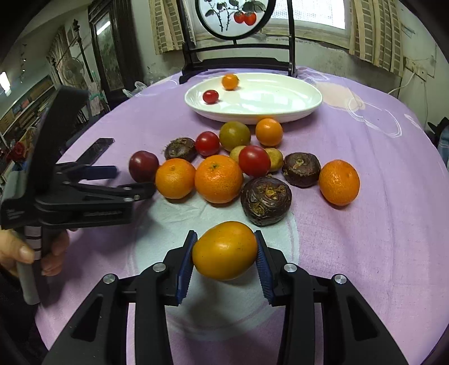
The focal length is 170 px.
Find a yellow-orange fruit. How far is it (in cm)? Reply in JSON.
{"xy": [224, 250], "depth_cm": 9.1}
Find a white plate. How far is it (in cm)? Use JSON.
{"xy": [281, 106], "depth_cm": 26.9}
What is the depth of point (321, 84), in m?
0.335
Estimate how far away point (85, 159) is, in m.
0.258
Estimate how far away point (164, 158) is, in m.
0.221
